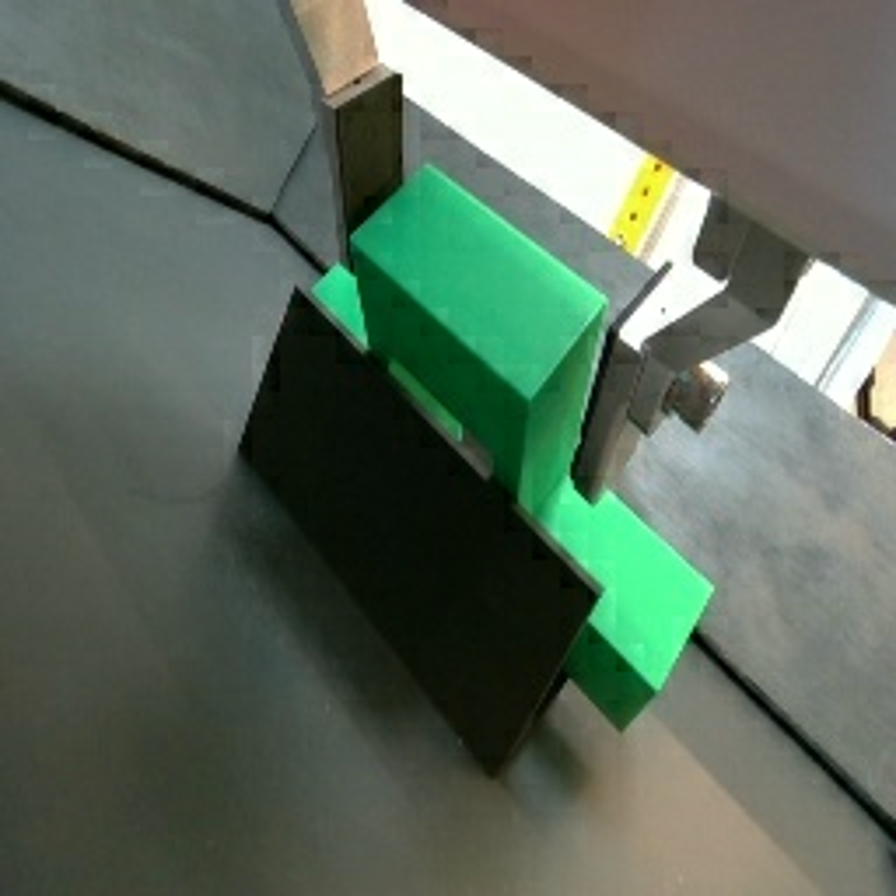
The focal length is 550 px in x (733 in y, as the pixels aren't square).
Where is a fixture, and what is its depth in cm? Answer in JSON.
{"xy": [418, 547], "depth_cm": 15.7}
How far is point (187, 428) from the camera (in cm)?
18.3
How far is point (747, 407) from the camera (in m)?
0.403
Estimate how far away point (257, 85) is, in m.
0.490
